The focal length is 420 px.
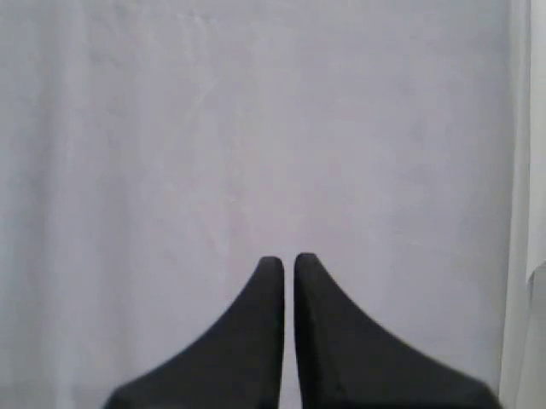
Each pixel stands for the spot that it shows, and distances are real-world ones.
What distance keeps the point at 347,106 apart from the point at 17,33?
0.62 m

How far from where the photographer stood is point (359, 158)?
741 millimetres

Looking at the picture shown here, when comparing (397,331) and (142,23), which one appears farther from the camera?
(142,23)

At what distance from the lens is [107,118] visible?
2.501 ft

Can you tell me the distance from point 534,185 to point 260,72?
1.628 feet

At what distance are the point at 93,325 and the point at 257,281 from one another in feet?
2.42

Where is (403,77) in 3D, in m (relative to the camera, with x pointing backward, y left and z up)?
(-0.752, -0.234, 0.197)

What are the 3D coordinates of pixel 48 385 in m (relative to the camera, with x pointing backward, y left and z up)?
(-0.737, 0.389, -0.344)

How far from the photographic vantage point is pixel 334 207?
0.73 metres

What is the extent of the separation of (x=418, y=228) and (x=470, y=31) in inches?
14.39

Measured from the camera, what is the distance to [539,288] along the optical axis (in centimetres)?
68.8

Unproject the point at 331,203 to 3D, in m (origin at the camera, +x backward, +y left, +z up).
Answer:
(-0.735, -0.104, -0.027)

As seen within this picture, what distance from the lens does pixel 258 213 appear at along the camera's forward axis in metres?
0.74

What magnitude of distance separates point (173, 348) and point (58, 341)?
0.20 m

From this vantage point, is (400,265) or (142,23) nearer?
(400,265)

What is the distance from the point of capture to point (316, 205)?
0.73 meters

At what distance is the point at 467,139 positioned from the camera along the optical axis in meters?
0.74

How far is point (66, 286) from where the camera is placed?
74.1cm

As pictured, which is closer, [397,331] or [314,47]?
[397,331]

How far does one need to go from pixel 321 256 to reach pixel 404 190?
0.18m

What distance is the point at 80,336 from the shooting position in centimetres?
73.6
